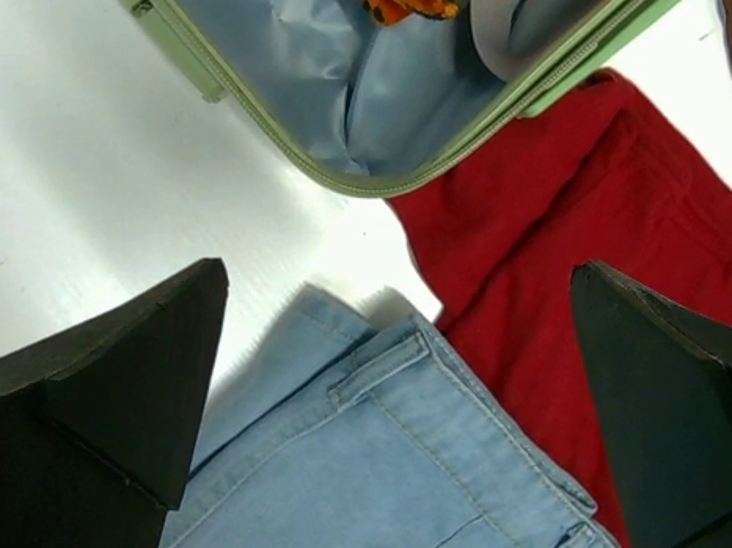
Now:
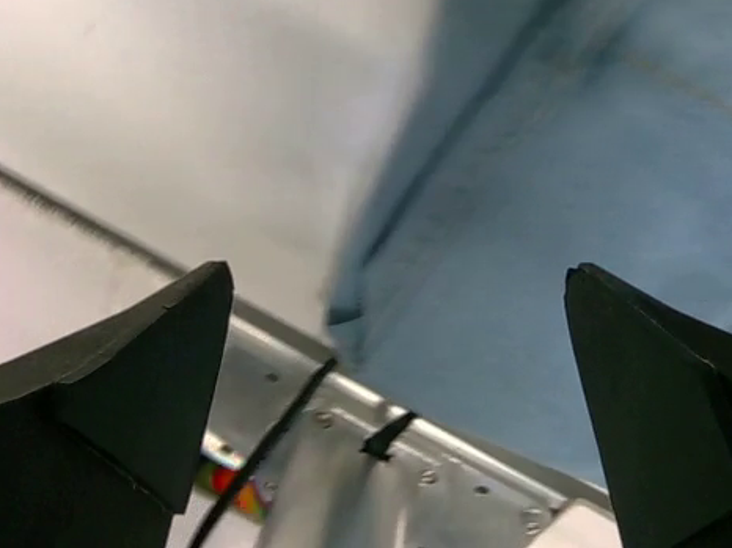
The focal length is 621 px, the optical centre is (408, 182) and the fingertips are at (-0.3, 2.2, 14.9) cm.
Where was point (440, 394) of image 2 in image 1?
out of view
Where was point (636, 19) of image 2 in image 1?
[387, 382]
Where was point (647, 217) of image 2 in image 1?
[366, 502]
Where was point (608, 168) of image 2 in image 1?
[350, 464]
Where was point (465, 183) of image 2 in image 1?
[259, 455]
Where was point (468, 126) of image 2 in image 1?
[273, 417]
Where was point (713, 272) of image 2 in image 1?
[395, 546]
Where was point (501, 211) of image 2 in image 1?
[277, 479]
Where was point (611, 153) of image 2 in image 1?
[355, 455]
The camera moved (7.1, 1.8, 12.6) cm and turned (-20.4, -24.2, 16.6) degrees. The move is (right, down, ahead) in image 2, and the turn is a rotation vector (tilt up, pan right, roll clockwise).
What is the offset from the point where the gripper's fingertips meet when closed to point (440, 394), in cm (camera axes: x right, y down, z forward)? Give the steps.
Match in image 1: out of view, so can't triangulate
Estimated depth ≈ 24.7 cm
Right of the camera = (x - centre x) × depth / focal length = (440 - 408) × 24.7 / 621 = 1.3 cm
Down from the camera = (y - centre y) × depth / focal length = (394 - 182) × 24.7 / 621 = 8.4 cm
Offset = (right, down, depth) - fingertips = (1.3, 8.4, 24.7) - (-0.3, 2.2, 14.9) = (1.6, 6.2, 9.8) cm
Between the fingers? no
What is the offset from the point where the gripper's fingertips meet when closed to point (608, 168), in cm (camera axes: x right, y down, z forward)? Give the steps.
Match in image 1: (350, 464)
Lens distortion: small
Corrected for the turn = (350, 464) rotated by (20.4, 24.2, -16.6) degrees = (664, 203)
Parallax in x = 664 - 608 = 56 px
Pixels from centre = 664 - 408 = 256 px
Depth = (focal length × move right - pixels from centre × move ahead) / parallax = (621 × 7.1 - 256 × 12.6) / 56 = (4409.1 - 3225.6) / 56 = 1183.5 / 56 = 21.1 cm
Right of the camera = (x - centre x) × depth / focal length = (608 - 408) × 21.1 / 621 = 6.8 cm
Down from the camera = (y - centre y) × depth / focal length = (168 - 182) × 21.1 / 621 = -0.5 cm
Offset = (right, down, depth) - fingertips = (6.8, -0.5, 21.1) - (-0.3, 2.2, 14.9) = (7.1, -2.7, 6.2) cm
Between the fingers? no
